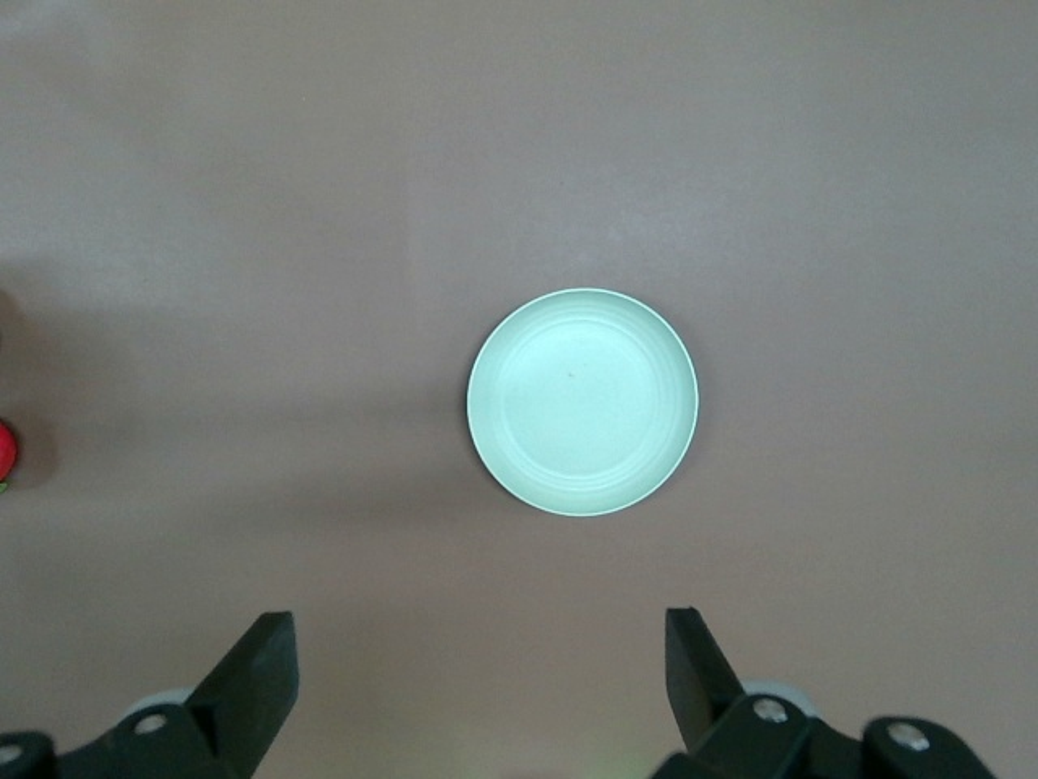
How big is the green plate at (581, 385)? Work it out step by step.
Physical size: about 22.2 cm
Edge pixels: (467, 402), (696, 402)
Size in pixels = 696 - 467 = 229 px
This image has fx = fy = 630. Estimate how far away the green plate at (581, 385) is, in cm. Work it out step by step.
Distance = focal length * physical size / size in pixels = 630 * 22.2 / 229 = 61.1 cm
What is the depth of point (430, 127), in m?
0.593
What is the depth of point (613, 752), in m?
0.685
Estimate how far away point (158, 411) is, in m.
0.633
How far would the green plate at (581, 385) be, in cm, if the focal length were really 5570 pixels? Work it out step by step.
Distance = focal length * physical size / size in pixels = 5570 * 22.2 / 229 = 540.0 cm
